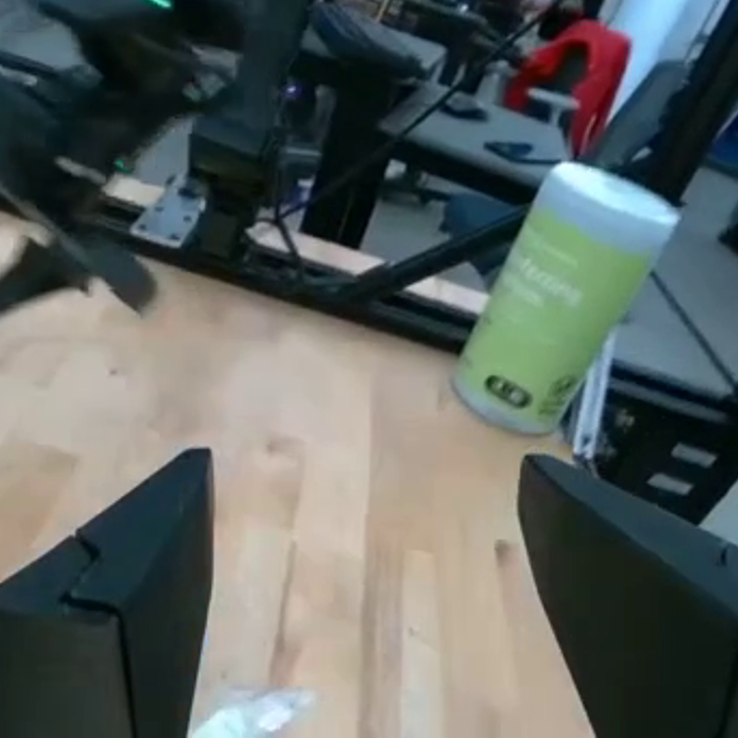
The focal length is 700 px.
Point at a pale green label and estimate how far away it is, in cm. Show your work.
Position in the image: (568, 281)
Edge pixels: (505, 409), (591, 237)
Apparent span = sqrt((591 - 505)^2 + (409 - 237)^2) = 192 px
True span ≈ 16.2 cm
Depth = focal length * true span / apparent span = 700 * 16.2 / 192 = 59.1 cm
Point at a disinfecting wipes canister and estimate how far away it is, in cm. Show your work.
Position in the image: (598, 227)
Edge pixels: (499, 424), (621, 179)
Apparent span = sqrt((621 - 499)^2 + (424 - 179)^2) = 274 px
True span ≈ 22.7 cm
Depth = focal length * true span / apparent span = 700 * 22.7 / 274 = 58.0 cm
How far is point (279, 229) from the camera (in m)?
0.733
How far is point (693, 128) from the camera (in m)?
0.578
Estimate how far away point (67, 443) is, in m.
0.449
